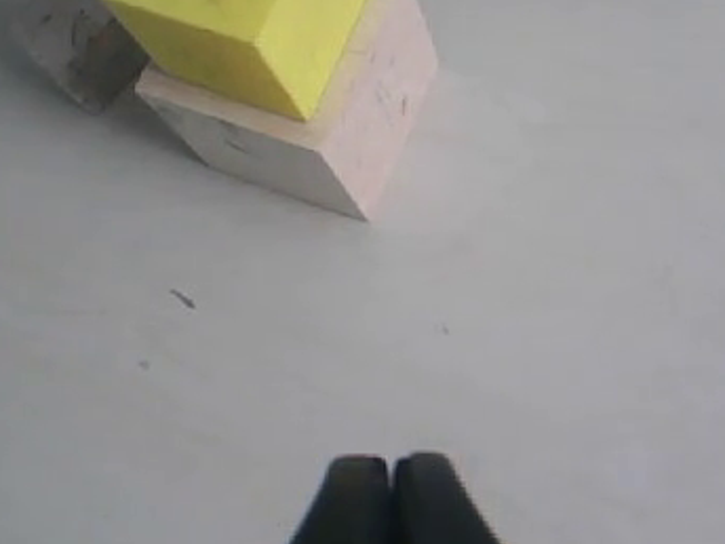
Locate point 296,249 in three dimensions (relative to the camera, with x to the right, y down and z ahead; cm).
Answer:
(-2.8, -0.9, 44.3)

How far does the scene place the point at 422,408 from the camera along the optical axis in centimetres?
41.0

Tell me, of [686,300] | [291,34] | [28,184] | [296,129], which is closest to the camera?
[291,34]

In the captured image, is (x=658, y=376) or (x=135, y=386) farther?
(x=135, y=386)

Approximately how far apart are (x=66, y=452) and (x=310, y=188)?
15.2cm

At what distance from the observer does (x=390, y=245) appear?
0.43 metres

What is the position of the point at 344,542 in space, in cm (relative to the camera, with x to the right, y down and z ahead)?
(-0.2, 2.4, 9.5)

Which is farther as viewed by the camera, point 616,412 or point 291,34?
point 616,412

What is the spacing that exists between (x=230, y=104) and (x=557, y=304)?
0.486 ft

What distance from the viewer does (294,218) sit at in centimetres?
44.7

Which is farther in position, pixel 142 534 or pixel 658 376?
pixel 142 534

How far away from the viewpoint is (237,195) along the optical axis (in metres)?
0.46

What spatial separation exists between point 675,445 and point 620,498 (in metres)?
0.03

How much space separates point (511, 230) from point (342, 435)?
0.350 feet

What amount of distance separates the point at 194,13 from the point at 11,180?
0.20 m

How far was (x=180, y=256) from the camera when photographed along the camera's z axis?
1.497 feet

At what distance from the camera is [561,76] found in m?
0.43

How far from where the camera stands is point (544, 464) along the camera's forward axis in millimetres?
392

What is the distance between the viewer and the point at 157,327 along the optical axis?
44.9cm

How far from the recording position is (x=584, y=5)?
0.44 m

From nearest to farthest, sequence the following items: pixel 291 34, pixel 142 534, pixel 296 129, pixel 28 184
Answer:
pixel 291 34
pixel 296 129
pixel 142 534
pixel 28 184

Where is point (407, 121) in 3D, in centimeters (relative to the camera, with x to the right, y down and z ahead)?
(1.9, -6.4, 43.7)

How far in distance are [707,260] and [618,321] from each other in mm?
41
